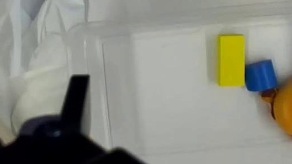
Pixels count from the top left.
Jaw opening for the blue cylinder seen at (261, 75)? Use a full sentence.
The blue cylinder seen at (261, 75) is roughly 3.4 centimetres across.
